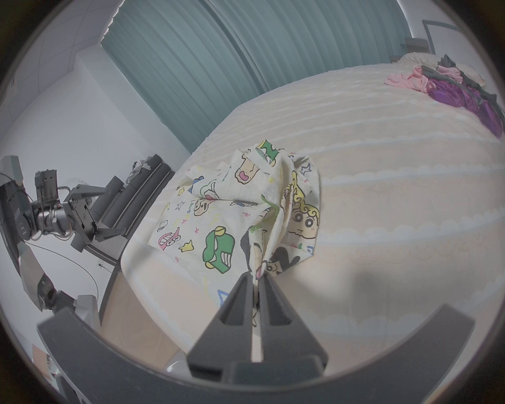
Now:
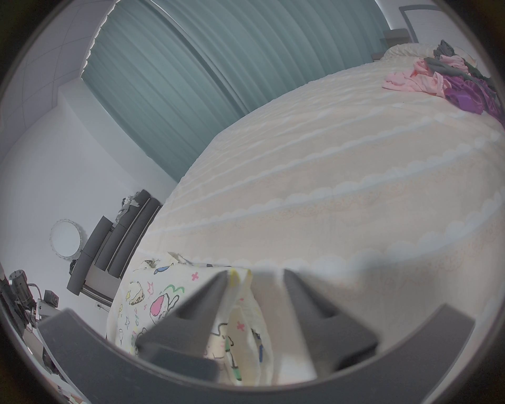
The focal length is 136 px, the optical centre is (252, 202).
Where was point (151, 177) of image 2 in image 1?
[164, 143]
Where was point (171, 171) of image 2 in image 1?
[185, 140]
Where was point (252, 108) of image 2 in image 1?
[274, 87]
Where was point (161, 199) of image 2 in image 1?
[172, 165]
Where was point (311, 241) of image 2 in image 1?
[326, 140]
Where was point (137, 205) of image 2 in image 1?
[149, 168]
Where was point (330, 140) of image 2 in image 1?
[339, 107]
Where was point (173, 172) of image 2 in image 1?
[187, 142]
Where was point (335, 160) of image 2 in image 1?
[340, 115]
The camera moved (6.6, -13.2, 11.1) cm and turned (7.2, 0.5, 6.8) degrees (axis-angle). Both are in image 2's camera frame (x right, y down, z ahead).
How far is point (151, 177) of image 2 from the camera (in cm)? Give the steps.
Match in image 1: (164, 143)
Lens distortion: too large to triangulate
Estimated depth ≈ 176.6 cm
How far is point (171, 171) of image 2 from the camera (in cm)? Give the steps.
Match in image 1: (185, 140)
Lens distortion: too large to triangulate
Estimated depth ≈ 199.3 cm
